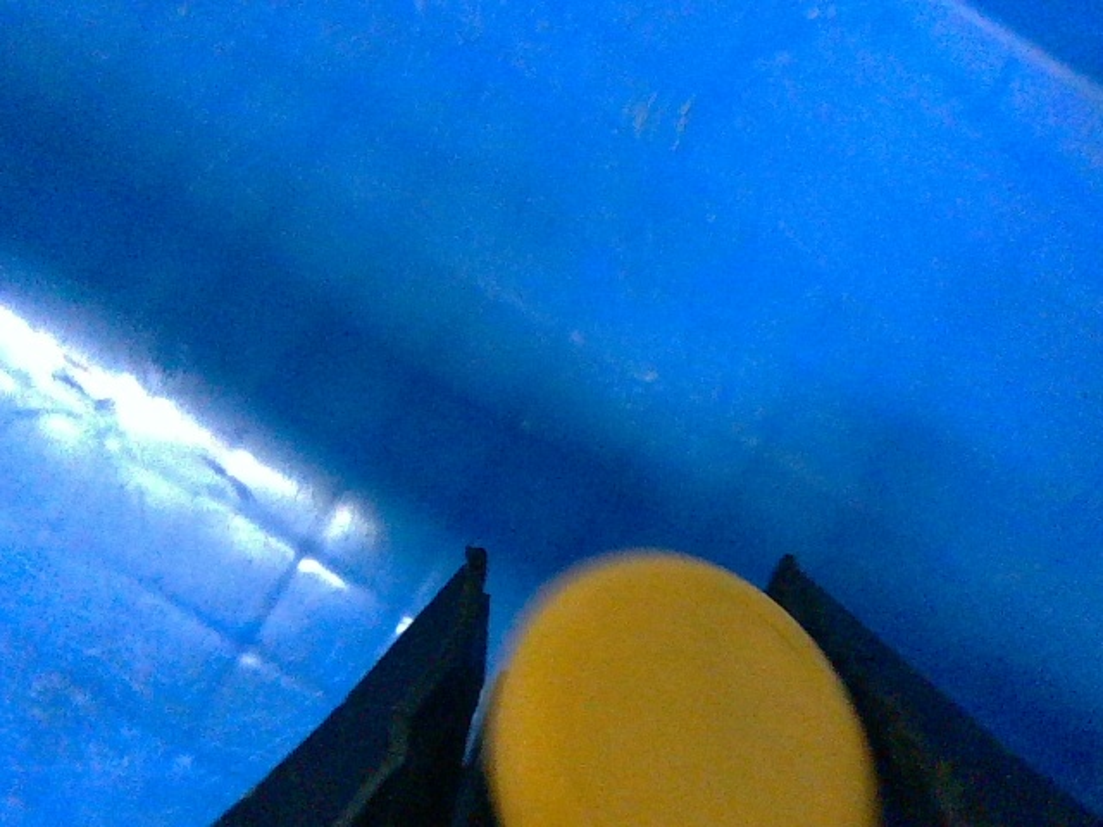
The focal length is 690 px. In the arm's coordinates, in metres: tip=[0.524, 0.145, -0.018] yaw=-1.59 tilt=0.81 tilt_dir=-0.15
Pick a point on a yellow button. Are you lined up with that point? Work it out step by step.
Yellow button: pixel (681, 707)
Spot straight below the gripper: (624, 585)
Gap right in the picture ≈ -0.001 m
Gap up in the picture ≈ -0.013 m
Picture right, in the arm's axes = (cos(yaw), sin(yaw)) = (cos(-1.59), sin(-1.59)) = (-0.019, -1.000)
Picture up, in the arm's axes = (-sin(yaw), cos(yaw)) = (1.000, -0.019)
Move = gap right × picture right + gap up × picture up = -0.001 × (-0.019, -1.000) + (-0.013) × (1.000, -0.019) = (-0.013, 0.001) m
Target = tip + move = (0.524, 0.145) + (-0.013, 0.001) = (0.511, 0.146) m
Distance to move = √((-0.013)² + 0.001²) = 0.013 m
Lined up (within 0.02 m)? 0.013 < 0.02, so yes
